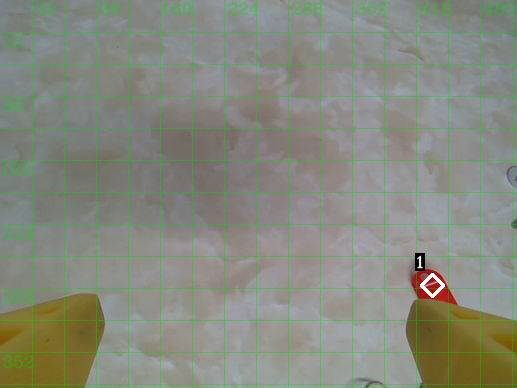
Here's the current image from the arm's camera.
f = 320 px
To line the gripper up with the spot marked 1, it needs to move 5in to the right.
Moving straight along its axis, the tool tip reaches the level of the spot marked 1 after 5in.
